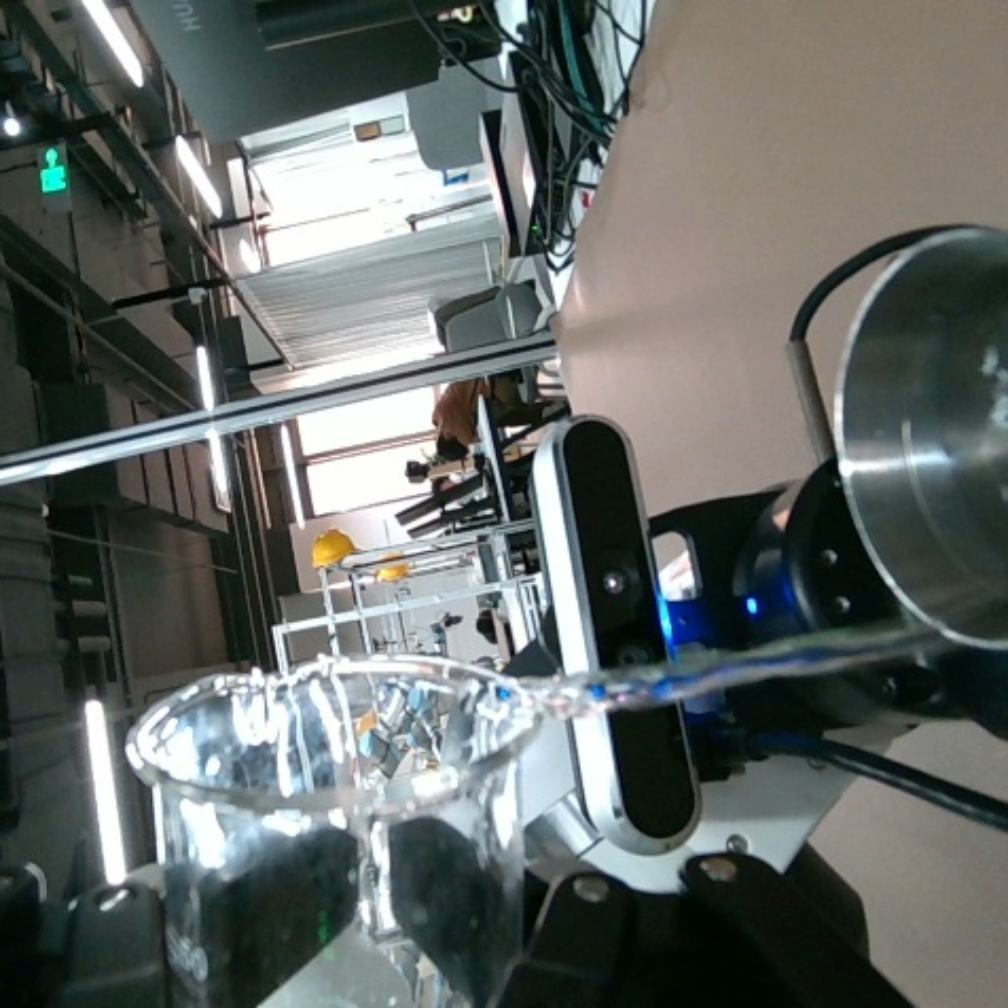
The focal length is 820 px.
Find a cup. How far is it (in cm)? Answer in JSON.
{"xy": [339, 816], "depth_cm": 9.5}
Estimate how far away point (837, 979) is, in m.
0.082
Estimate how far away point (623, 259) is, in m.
0.873
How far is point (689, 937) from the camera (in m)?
0.102
